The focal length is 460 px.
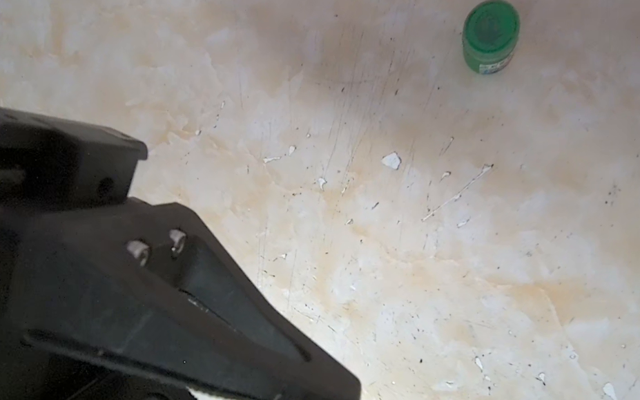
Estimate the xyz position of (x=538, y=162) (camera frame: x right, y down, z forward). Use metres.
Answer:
(0.145, -0.022, 0.320)

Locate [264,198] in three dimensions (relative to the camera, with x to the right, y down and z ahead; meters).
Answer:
(-0.046, 0.000, 0.380)

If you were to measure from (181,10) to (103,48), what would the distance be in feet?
0.29

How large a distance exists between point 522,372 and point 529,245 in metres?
0.08

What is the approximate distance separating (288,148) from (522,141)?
0.17 m

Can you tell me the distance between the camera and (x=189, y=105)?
413 millimetres

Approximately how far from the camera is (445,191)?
336 mm

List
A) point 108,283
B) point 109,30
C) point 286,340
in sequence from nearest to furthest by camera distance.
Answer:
point 108,283 < point 286,340 < point 109,30

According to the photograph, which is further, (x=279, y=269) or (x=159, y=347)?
(x=279, y=269)

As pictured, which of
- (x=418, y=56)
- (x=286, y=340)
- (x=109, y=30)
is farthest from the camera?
(x=109, y=30)

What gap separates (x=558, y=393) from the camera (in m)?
0.30

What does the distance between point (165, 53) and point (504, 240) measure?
321 mm

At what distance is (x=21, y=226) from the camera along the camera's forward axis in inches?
3.55

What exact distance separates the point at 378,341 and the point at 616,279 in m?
0.16

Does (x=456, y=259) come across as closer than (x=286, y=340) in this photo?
No

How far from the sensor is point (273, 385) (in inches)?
3.90

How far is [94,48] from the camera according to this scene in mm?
454

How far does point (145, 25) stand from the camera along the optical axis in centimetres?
43.8

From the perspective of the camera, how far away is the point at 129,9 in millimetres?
446

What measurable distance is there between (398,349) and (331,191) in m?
0.12

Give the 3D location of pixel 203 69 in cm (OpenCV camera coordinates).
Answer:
(-10.2, -10.3, 41.3)

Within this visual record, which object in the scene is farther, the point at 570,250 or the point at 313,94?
the point at 313,94

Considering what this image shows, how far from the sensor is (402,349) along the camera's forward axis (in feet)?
1.08
